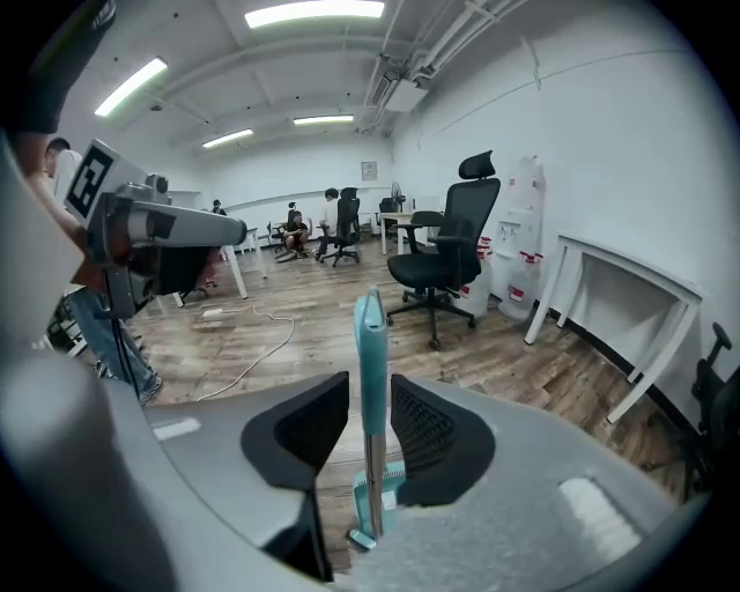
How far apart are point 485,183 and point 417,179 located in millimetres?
2776

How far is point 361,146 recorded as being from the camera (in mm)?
3914

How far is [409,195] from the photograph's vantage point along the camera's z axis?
364.4cm

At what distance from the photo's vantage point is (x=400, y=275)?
1.034 meters

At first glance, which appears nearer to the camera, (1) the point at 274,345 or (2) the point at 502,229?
(1) the point at 274,345

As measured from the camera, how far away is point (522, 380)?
72.0cm

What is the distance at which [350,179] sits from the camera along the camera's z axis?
4.307 meters

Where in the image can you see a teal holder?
(377, 501)

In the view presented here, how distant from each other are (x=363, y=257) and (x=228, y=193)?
456.2 cm

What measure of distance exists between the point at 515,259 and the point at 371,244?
10.486ft

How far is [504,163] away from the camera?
113.4cm

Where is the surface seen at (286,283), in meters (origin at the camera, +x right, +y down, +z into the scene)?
(-1.103, -0.098, 2.147)

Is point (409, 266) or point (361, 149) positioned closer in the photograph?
point (409, 266)

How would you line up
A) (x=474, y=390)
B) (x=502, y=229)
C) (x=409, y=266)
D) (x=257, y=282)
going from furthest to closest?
(x=257, y=282)
(x=502, y=229)
(x=409, y=266)
(x=474, y=390)

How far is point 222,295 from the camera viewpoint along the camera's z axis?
6.322ft

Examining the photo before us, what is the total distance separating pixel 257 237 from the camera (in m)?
2.141

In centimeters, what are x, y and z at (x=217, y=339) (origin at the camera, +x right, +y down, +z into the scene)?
(-127.9, 40.3, 116.0)

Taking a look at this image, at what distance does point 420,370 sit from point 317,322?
883 mm
